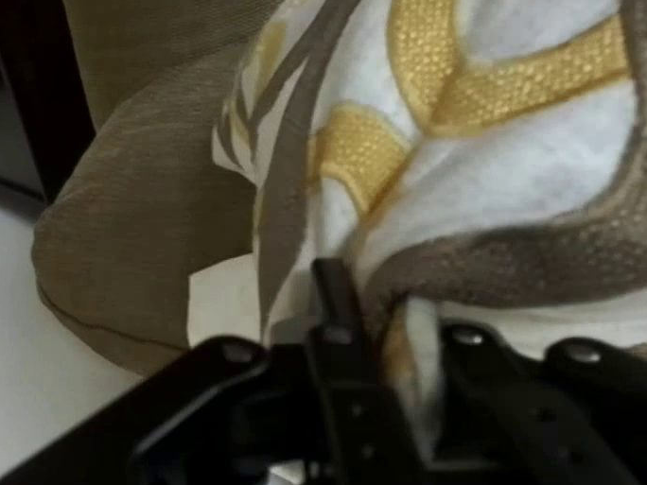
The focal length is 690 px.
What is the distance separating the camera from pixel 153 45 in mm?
732

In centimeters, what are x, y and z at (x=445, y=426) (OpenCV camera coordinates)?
(2.0, 3.1, 12.1)

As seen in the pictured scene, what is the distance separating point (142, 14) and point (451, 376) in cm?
69.0

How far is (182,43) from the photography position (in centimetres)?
73.0

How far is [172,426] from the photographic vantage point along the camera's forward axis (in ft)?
0.326

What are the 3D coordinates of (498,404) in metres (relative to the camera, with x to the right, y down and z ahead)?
(0.025, 0.023, 0.104)

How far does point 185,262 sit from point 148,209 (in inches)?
2.93

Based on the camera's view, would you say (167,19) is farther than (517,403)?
Yes

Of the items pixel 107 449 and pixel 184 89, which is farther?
pixel 184 89

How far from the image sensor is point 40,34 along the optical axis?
1002 mm

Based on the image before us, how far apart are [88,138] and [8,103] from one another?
134mm

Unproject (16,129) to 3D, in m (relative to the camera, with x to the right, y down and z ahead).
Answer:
(-0.485, -0.179, 1.044)

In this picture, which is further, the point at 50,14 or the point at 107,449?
the point at 50,14

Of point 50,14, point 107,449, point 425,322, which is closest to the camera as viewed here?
point 107,449

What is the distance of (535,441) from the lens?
9.6 cm

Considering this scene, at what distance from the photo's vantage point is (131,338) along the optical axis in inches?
24.66

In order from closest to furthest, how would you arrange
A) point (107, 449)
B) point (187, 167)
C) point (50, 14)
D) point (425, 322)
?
point (107, 449) → point (425, 322) → point (187, 167) → point (50, 14)

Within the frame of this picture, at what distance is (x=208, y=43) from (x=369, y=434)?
0.695 metres

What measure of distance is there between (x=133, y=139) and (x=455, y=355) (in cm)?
59.5

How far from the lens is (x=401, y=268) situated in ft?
0.429

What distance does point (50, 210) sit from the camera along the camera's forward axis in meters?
0.686

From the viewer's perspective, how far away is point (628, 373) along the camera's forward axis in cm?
12.2
